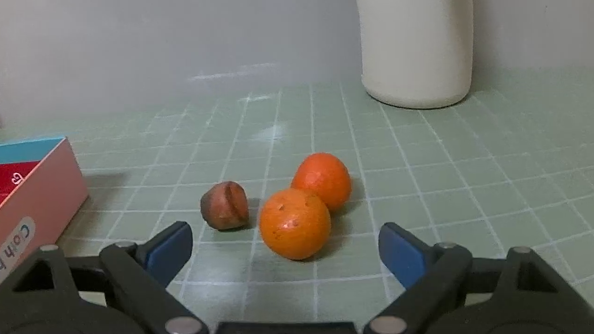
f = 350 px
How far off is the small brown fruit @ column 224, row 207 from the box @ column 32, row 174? Somewhere around 14.4 centimeters.
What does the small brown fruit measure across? Around 3.0 centimeters across.
